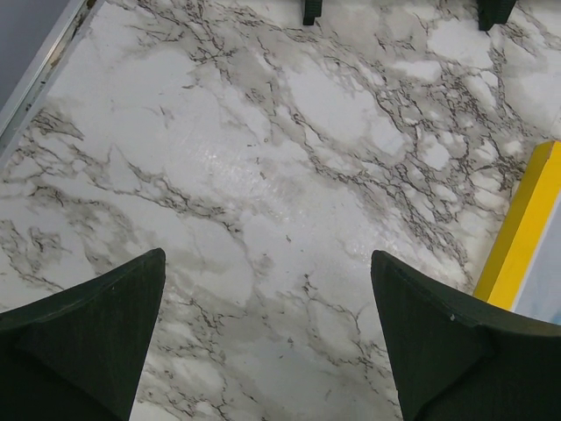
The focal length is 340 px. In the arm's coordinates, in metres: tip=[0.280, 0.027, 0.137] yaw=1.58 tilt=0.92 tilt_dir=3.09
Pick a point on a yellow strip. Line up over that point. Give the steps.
Yellow strip: at (532, 205)
Spot straight below the gripper: (262, 245)
Offset right in the picture ≈ 0.212 m
Offset up in the picture ≈ 0.031 m
Picture right, in the arm's axes = (cos(yaw), sin(yaw)) = (cos(1.58), sin(1.58)) = (-0.009, 1.000)
Picture up, in the arm's axes = (-sin(yaw), cos(yaw)) = (-1.000, -0.009)
Move = offset right × picture right + offset up × picture up = 0.212 × (-0.009, 1.000) + 0.031 × (-1.000, -0.009) = (-0.033, 0.212) m
New position = tip + move = (0.280, 0.027) + (-0.033, 0.212) = (0.247, 0.239) m
Distance to move = √((-0.033)² + 0.212²) = 0.215 m
Lined up to begin with (within 0.02 m)? 0.215 ≥ 0.02, so no
